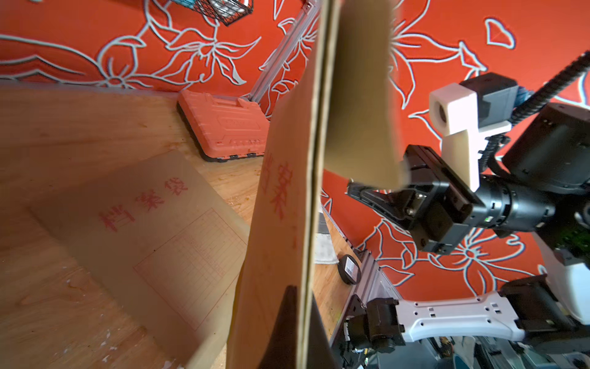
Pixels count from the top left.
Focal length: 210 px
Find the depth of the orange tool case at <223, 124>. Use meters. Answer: Somewhere near 0.556 meters.
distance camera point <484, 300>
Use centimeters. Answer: Roughly 40.6 centimeters.
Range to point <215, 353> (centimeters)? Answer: Roughly 33.0 centimeters.
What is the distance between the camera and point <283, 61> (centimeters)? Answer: Somewhere near 77.2 centimeters.
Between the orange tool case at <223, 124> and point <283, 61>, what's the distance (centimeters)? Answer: Roughly 37.7 centimeters in a straight line.
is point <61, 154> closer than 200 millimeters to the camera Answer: Nope.
